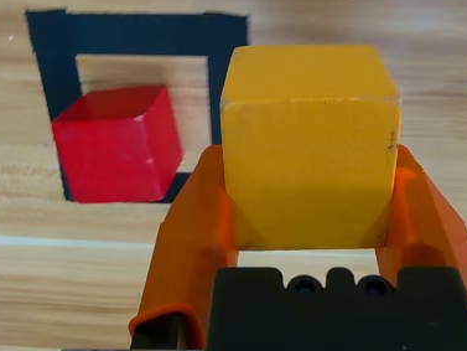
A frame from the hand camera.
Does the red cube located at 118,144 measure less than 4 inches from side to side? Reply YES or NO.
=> YES.
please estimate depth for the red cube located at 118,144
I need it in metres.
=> Roughly 0.200 metres from the viewpoint.
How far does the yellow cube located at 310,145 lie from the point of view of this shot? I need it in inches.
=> Roughly 4.3 inches.
